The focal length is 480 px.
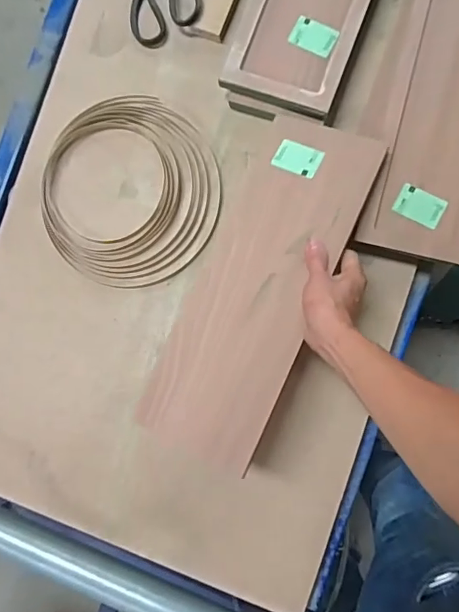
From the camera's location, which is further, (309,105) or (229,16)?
(229,16)

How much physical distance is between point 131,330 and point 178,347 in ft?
0.442

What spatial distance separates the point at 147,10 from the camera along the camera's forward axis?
0.732 m

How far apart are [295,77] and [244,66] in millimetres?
73

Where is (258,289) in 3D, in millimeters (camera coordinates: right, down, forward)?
(35, -21, 592)

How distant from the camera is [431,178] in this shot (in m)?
0.627

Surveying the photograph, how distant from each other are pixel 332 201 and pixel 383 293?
153 millimetres

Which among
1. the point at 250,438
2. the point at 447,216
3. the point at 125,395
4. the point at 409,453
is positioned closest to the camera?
the point at 409,453

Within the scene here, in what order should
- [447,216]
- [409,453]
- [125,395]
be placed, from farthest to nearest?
1. [125,395]
2. [447,216]
3. [409,453]

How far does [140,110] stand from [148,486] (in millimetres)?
544

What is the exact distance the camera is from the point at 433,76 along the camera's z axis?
632 mm

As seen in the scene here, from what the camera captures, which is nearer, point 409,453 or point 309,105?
point 409,453

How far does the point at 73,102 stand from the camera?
734 mm

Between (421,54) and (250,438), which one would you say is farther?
(421,54)

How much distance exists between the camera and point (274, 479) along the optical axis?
66.1cm

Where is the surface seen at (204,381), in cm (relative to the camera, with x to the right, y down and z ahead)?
(-3.1, 9.2, 58.3)

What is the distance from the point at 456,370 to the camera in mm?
1228

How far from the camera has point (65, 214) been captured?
0.726 meters

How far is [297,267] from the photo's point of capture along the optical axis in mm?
583

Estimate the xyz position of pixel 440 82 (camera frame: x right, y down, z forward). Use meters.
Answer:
(0.278, -0.294, 0.632)

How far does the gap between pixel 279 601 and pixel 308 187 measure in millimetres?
556

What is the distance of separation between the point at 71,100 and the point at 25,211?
0.185 meters

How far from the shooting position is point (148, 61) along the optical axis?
729 millimetres
